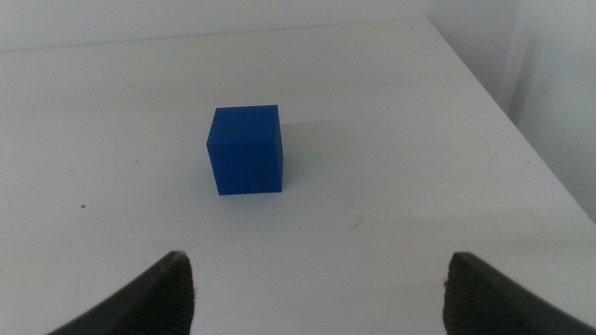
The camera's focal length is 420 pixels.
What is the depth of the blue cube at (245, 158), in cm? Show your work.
True size: about 6.9 cm
Endpoints: (242, 106), (247, 193)
Apparent size = sqrt((247 - 242)^2 + (193 - 106)^2) = 87 px
Distance = focal length * true size / apparent size = 420 * 6.9 / 87 = 33.3 cm
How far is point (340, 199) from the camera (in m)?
0.323
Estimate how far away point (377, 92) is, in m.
0.448
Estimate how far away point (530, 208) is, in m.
0.302
